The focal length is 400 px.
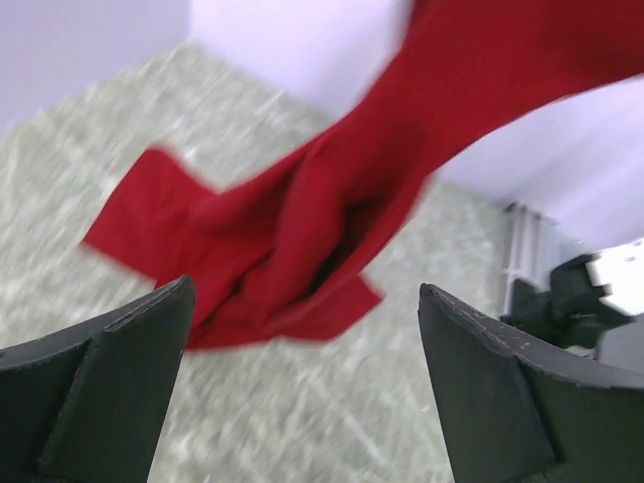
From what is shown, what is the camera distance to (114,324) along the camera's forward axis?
0.098 metres

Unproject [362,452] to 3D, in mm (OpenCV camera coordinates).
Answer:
(43, 214, 401)

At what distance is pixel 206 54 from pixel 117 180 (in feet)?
1.191

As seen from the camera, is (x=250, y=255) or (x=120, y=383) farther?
(x=250, y=255)

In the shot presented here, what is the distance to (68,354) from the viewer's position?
7.8 centimetres

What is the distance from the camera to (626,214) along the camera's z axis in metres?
0.679

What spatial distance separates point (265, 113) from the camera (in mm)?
686

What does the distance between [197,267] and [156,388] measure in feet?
1.161

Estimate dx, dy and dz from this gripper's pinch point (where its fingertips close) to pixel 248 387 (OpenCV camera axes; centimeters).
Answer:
(-6.9, 13.1, 25.6)

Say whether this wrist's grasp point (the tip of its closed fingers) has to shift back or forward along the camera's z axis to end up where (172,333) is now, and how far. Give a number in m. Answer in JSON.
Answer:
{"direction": "back", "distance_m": 0.021}

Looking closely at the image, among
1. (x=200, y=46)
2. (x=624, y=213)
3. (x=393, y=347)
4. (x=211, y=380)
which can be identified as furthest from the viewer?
(x=200, y=46)

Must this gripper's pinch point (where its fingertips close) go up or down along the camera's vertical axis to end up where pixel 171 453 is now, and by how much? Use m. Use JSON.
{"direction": "down", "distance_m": 0.171}

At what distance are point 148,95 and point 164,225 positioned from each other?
27.7 centimetres

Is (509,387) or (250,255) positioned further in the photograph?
(250,255)

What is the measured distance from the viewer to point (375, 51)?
651mm

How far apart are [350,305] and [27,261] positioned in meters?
0.366

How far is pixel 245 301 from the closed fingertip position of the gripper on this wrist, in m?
0.292

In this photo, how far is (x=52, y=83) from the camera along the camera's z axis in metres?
0.541

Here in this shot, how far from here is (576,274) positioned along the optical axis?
45.9 cm

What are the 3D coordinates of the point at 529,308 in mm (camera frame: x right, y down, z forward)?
(299, 92, 558)

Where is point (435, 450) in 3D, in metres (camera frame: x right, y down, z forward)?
(0.124, 0.224, 0.424)

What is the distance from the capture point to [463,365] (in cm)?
10.3

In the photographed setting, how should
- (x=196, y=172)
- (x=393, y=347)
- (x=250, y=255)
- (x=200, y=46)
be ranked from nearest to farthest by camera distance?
(x=250, y=255) < (x=393, y=347) < (x=196, y=172) < (x=200, y=46)

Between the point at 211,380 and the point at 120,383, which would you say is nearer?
the point at 120,383

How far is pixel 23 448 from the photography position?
0.067 metres

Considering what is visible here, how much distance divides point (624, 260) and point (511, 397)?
44.8cm

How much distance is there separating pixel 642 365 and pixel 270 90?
0.759 meters
